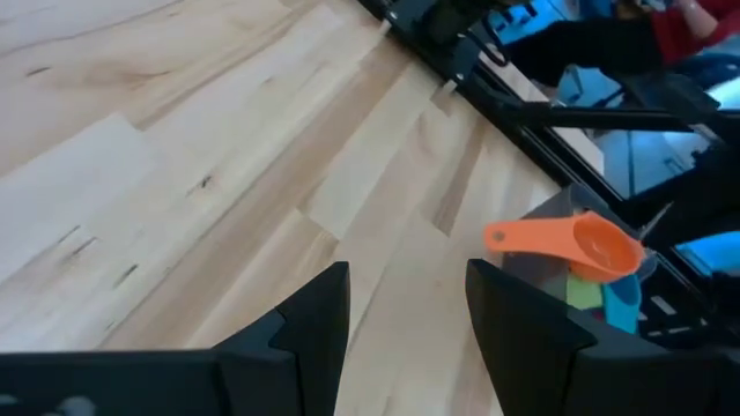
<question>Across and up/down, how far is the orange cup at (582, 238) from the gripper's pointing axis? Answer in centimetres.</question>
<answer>16.8 centimetres right and 7.5 centimetres down</answer>
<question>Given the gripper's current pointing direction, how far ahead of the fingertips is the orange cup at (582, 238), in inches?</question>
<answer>7.7 inches</answer>
